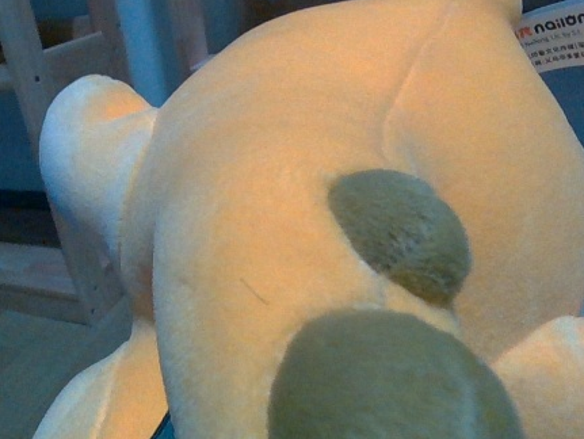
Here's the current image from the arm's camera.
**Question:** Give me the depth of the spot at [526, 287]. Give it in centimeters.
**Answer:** 12.3 cm, roughly.

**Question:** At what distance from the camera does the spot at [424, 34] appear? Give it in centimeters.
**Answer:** Looks like 14.0 cm.

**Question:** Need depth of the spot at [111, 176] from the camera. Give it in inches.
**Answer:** The spot at [111, 176] sits about 5.1 in away.

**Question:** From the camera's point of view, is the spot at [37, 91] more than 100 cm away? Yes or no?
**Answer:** no

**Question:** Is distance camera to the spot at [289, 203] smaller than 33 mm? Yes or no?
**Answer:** no

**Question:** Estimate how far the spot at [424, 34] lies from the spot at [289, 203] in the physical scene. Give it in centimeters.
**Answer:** About 8.9 cm.

